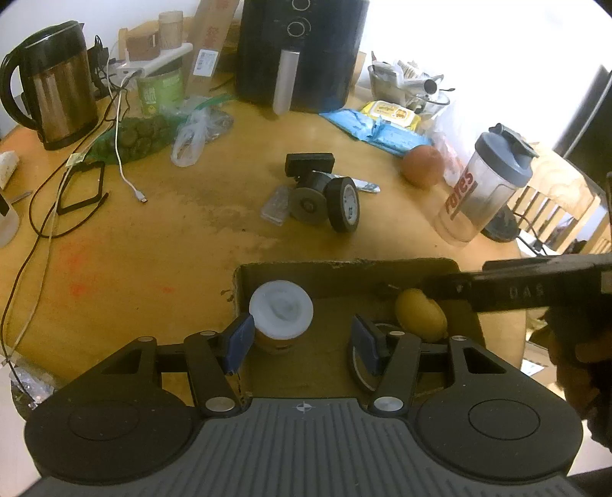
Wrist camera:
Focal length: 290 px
10 centimeters — is the cardboard box at (344, 267) closer than that to the camera?
No.

20 centimeters — is the black tape roll at (344, 204) closer than that to the camera?
No.

19 centimeters — is the white-lidded jar at (281, 310) closer than that to the camera?
No.

20 centimeters — is the spot at pixel (306, 259) closer than that to the camera?
No.

46 centimeters — is the smaller black roll at (308, 202) closer than that to the camera?
Yes.

20 centimeters — is the spot at pixel (257, 360) closer than that to the camera?
No.

If you stretched a string from the smaller black roll at (308, 202) straight to the black tape roll at (344, 204), how long would it be? Answer in cm. Round it.
Around 5 centimeters.

